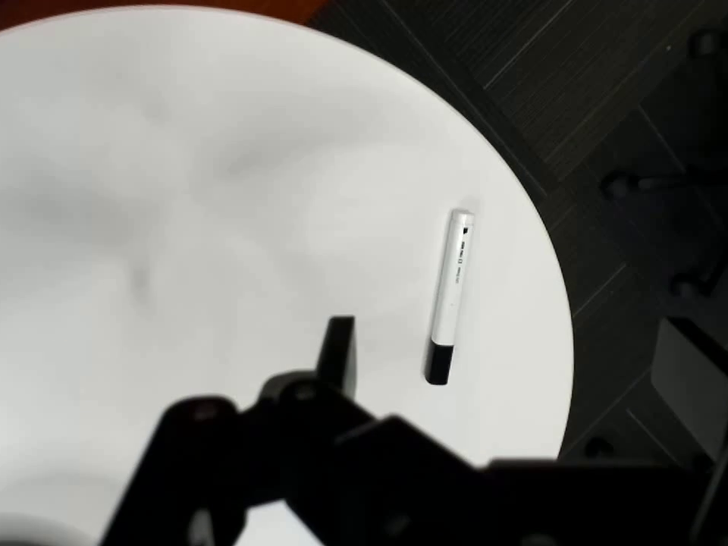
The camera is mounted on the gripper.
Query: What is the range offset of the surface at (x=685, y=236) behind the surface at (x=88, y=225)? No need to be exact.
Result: about 0.95 metres
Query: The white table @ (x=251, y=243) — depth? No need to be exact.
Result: about 0.40 metres
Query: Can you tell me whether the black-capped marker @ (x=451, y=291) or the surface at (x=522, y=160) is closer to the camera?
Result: the black-capped marker @ (x=451, y=291)
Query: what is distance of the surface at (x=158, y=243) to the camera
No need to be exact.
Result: about 0.39 metres
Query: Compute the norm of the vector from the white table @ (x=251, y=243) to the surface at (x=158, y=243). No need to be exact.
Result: about 0.06 metres
